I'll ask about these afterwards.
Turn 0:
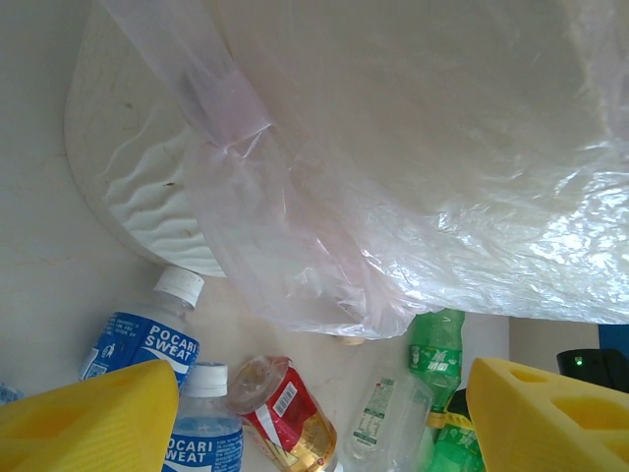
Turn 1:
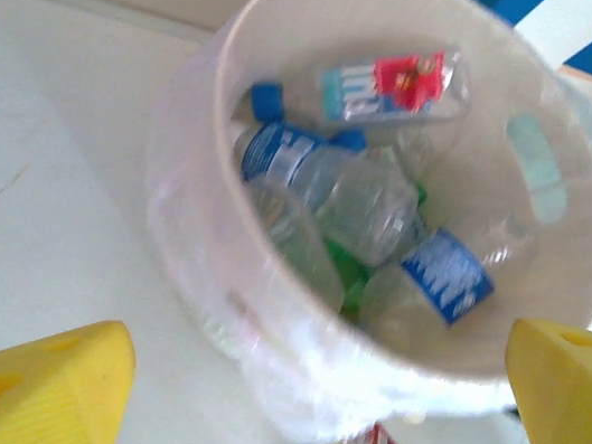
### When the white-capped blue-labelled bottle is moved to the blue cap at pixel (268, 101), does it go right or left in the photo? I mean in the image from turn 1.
left

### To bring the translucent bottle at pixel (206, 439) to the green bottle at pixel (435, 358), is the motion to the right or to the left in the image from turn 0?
right

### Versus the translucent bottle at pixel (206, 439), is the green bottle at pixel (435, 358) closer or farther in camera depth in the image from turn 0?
farther

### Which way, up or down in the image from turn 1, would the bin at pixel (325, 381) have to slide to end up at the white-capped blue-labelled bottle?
up

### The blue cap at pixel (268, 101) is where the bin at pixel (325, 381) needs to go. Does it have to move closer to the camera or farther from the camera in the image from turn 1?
farther

